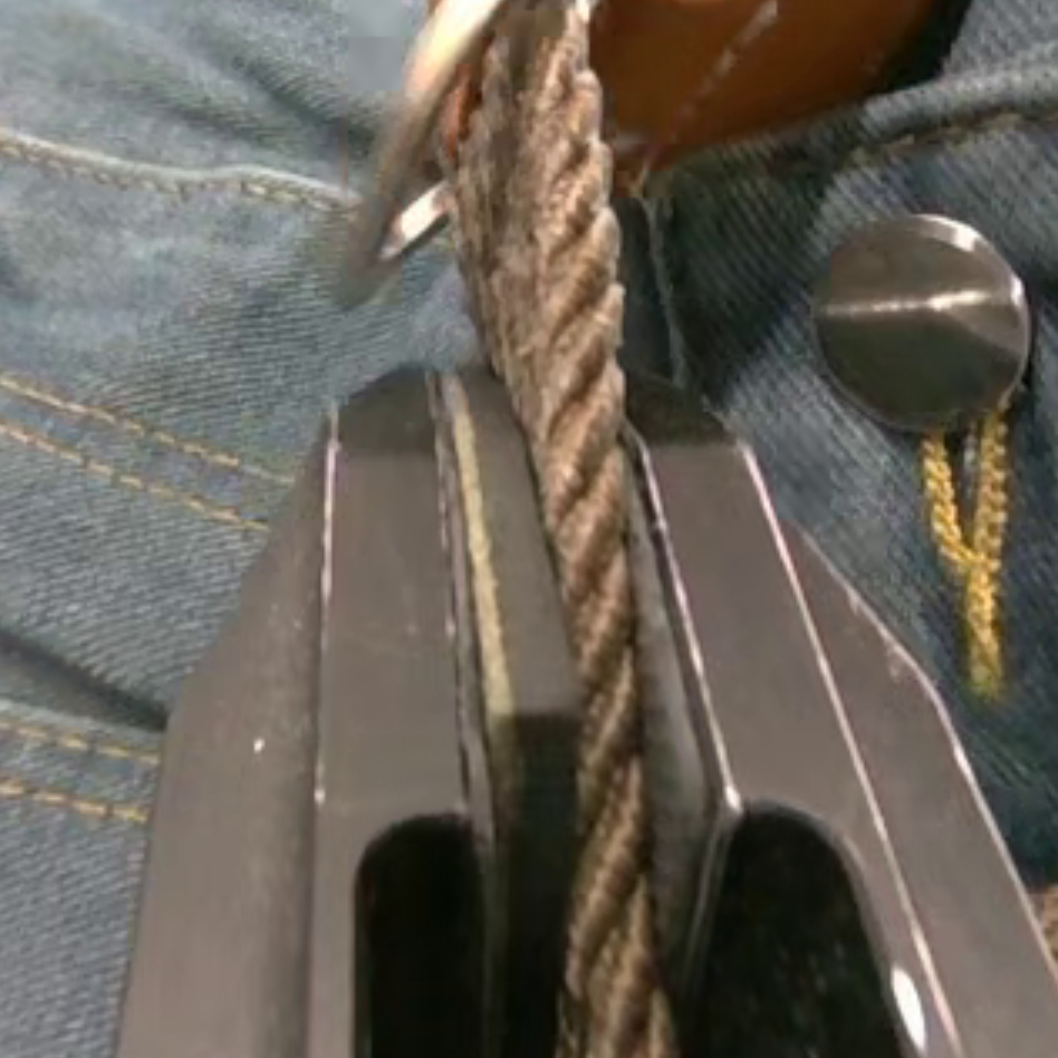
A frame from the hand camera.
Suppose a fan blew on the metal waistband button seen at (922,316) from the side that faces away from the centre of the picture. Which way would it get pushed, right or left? left
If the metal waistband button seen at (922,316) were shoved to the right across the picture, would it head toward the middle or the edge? the edge
